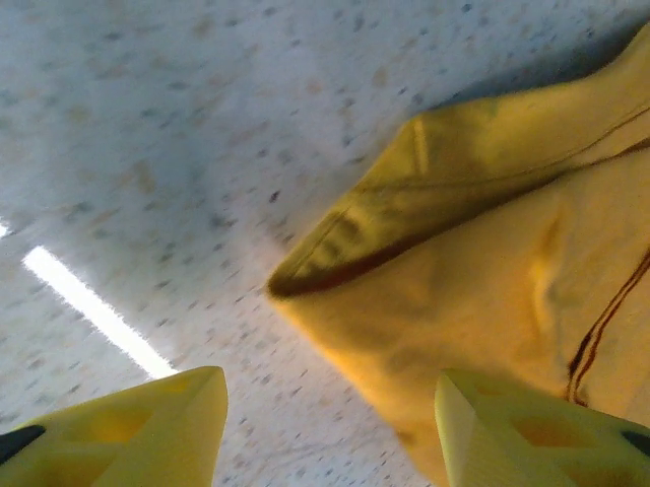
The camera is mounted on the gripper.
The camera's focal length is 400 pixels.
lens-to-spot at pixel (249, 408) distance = 5 in
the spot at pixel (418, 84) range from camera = 4 in
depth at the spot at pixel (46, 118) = 3 in
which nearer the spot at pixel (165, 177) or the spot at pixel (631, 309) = the spot at pixel (165, 177)
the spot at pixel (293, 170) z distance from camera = 4 in
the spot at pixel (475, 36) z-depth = 4 in
